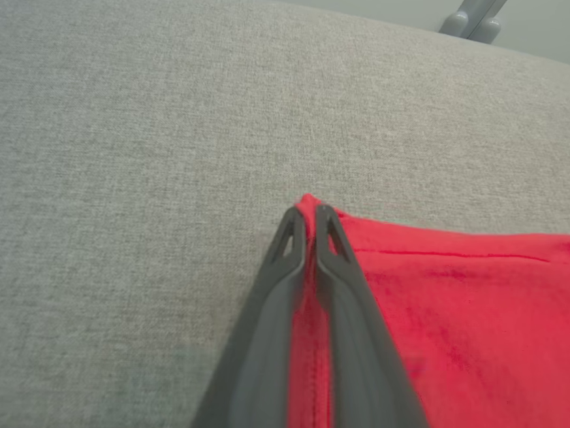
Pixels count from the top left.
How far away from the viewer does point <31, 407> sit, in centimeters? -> 10.1 cm or so.
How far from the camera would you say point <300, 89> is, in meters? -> About 0.176 m from the camera.
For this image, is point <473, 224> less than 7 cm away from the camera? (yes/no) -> No
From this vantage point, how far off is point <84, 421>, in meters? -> Approximately 0.101 m.
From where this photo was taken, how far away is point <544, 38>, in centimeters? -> About 53.5 cm.
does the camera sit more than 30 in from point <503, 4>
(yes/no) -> No
